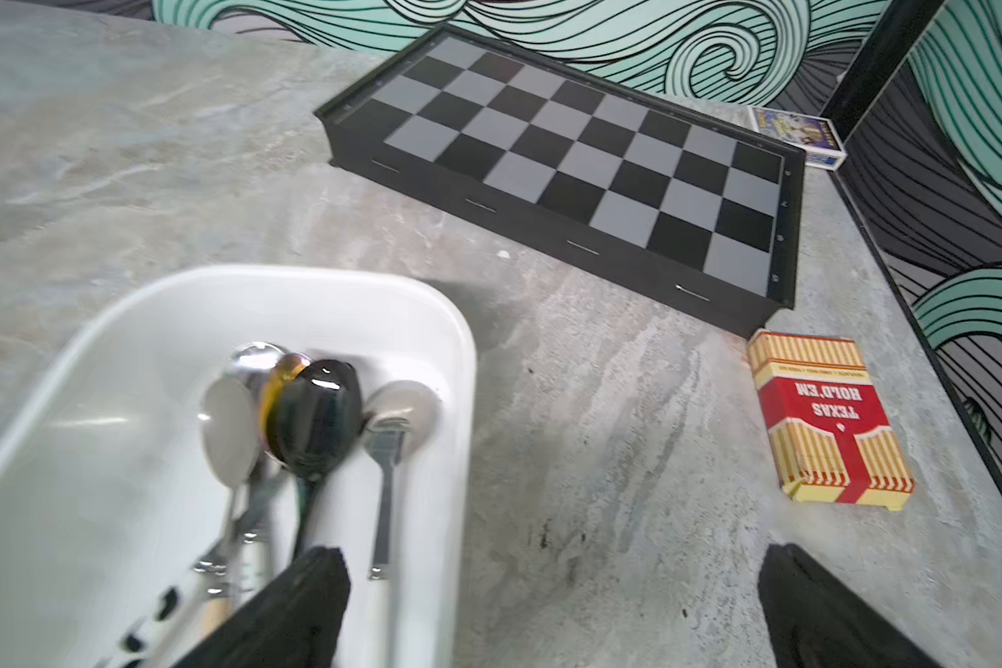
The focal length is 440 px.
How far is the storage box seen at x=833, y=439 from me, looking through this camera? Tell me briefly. In camera coordinates, the storage box seen at x=833, y=439 has a depth of 0.248 m.
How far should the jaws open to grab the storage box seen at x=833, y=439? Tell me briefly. In reality, the storage box seen at x=833, y=439 is 0.072 m wide.
